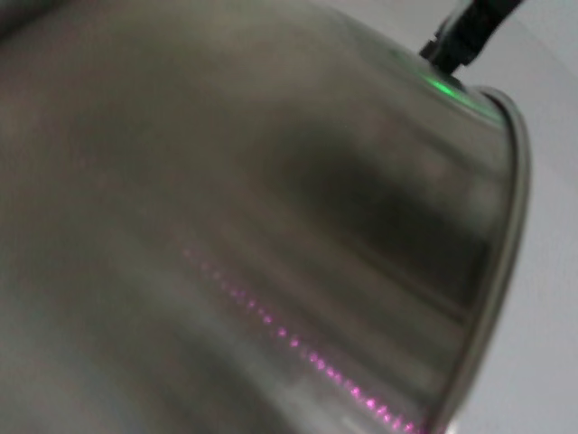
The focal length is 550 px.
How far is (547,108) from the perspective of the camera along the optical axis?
1.708ft

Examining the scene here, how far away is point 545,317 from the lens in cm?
43.0

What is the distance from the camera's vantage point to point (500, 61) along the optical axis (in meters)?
0.521

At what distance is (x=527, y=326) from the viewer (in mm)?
426
